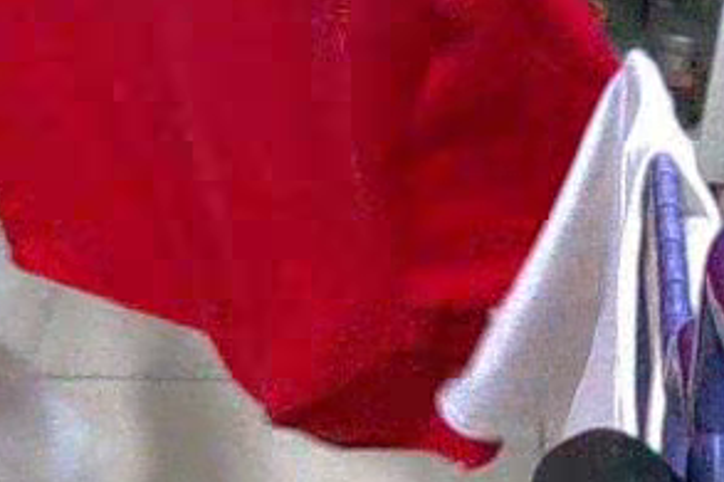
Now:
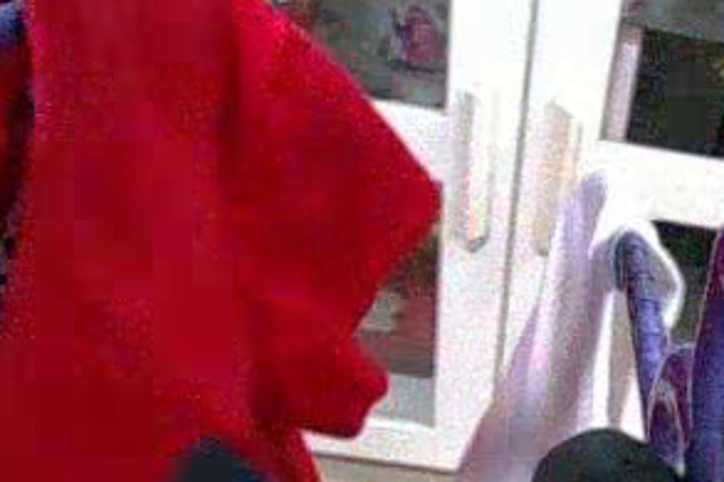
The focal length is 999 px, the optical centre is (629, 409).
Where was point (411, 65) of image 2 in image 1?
out of view
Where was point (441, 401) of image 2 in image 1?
hidden
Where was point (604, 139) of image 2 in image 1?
out of view
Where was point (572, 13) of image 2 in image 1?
out of view
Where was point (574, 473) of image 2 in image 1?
on the gripper
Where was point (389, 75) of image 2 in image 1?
out of view
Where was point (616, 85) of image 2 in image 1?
out of view
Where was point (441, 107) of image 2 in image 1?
out of view
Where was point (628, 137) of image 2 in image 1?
out of view
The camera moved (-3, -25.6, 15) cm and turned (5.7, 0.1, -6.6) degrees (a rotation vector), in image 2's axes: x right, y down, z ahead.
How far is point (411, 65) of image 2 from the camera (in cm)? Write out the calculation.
Match in image 1: out of view, so can't triangulate
Depth by eye ~ 83.0 cm
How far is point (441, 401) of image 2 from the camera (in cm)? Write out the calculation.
Match in image 1: hidden, so can't triangulate
Depth by eye ~ 106.3 cm
